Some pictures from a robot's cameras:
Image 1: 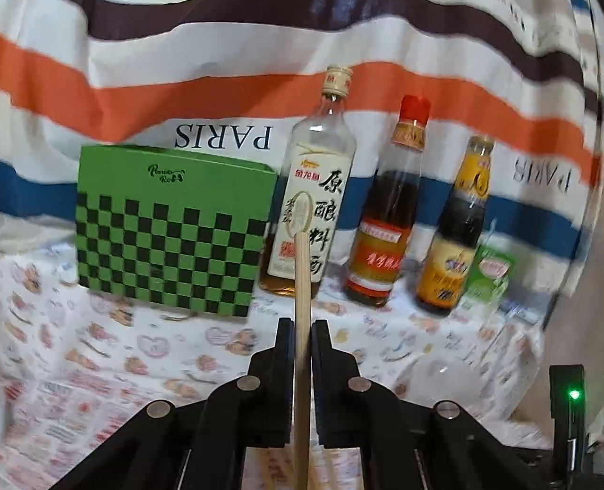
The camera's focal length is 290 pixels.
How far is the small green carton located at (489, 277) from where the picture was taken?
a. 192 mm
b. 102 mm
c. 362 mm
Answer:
c
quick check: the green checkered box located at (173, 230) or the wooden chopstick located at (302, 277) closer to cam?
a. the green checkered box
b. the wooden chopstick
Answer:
b
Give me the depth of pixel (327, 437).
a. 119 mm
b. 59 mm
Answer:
b
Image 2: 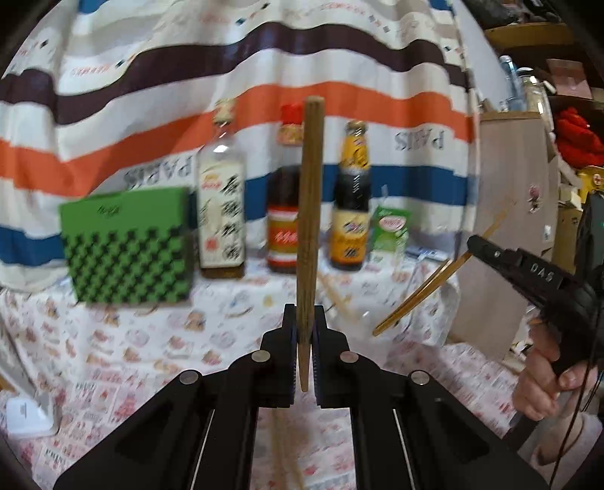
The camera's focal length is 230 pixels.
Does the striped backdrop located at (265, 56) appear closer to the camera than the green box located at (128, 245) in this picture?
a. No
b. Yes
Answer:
a
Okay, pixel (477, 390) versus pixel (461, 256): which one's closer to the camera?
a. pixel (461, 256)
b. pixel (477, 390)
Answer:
a
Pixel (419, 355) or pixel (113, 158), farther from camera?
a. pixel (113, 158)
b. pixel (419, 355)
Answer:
b
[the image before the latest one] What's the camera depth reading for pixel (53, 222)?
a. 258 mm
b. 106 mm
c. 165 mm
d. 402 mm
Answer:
a
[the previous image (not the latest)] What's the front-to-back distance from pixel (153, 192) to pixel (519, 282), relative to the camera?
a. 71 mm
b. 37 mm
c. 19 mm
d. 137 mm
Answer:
d
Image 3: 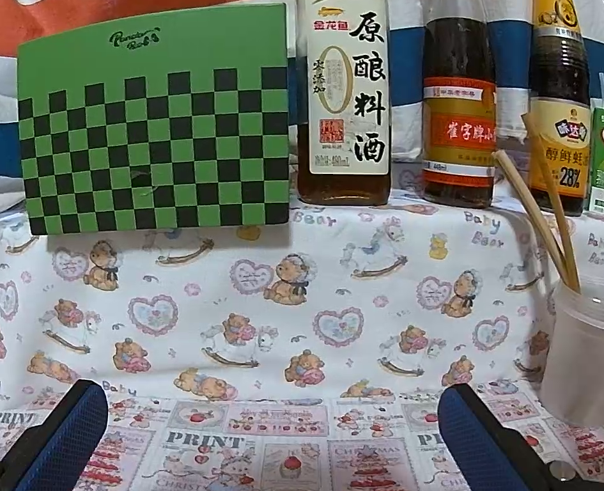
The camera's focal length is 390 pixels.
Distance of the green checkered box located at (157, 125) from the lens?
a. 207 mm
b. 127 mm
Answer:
a
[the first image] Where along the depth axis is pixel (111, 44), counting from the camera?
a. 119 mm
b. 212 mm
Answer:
b
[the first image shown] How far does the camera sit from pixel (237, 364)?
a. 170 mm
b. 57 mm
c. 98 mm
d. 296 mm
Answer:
d
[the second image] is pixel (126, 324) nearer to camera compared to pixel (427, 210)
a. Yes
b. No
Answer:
a
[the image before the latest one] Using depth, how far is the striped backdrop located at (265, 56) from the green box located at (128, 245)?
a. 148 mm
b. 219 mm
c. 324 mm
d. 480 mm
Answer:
c
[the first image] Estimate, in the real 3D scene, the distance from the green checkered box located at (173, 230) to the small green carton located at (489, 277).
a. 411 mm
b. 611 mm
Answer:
a
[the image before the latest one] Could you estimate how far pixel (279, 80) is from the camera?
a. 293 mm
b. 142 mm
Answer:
a
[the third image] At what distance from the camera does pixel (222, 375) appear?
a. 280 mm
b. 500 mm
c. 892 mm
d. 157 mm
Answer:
a
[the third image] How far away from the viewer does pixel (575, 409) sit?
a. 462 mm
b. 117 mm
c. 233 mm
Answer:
c
